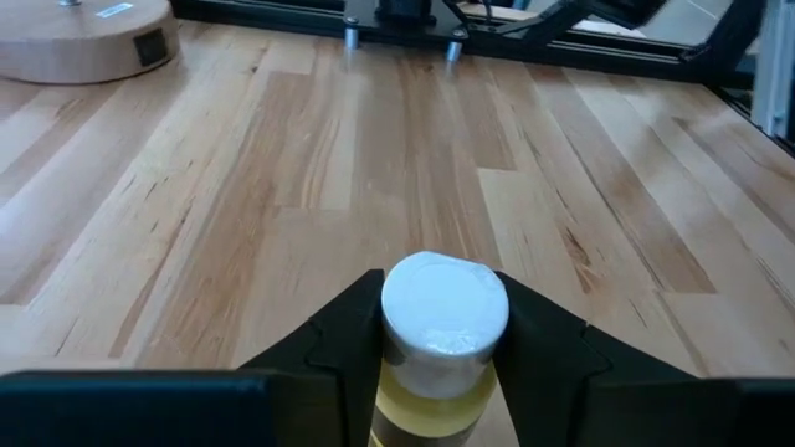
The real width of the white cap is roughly 25mm.
